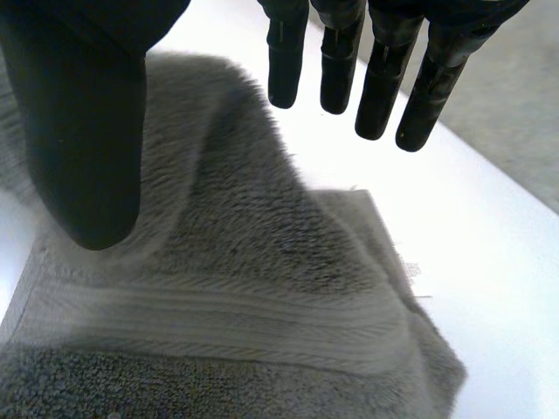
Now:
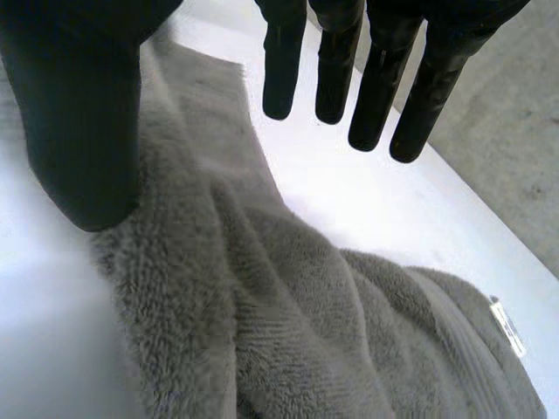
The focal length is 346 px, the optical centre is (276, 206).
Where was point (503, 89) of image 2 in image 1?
out of view
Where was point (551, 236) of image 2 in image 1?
[462, 106]
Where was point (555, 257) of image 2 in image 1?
[470, 128]
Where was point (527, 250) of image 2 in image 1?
[441, 127]
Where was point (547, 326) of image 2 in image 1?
[462, 201]
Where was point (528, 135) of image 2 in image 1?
out of view
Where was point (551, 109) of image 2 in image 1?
out of view
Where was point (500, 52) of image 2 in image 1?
out of view
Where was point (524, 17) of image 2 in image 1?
out of view
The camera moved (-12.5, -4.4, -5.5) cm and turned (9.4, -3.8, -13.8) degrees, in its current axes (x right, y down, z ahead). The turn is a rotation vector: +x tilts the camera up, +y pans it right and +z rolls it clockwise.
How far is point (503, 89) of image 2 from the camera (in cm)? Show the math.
Same point in image 1: out of view, so can't triangulate
Depth by eye ≈ 60.8 cm
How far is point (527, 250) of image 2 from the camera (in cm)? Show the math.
Same point in image 1: (441, 127)
Lens distortion: small
Without the rotation = (441, 127) rotated by (-9.4, 3.8, 13.8) degrees = (475, 228)
Shift in x = 475 − 527 = -52 px
Pixels from centre = 475 − 276 = 199 px
Depth = (focal length × move right − pixels from centre × move ahead) / shift = (346 × (-12.5) − 199 × (-5.5)) / (-52) = (-4325 − (-1094.5)) / (-52) = -3230.5 / (-52) = 62.1 cm
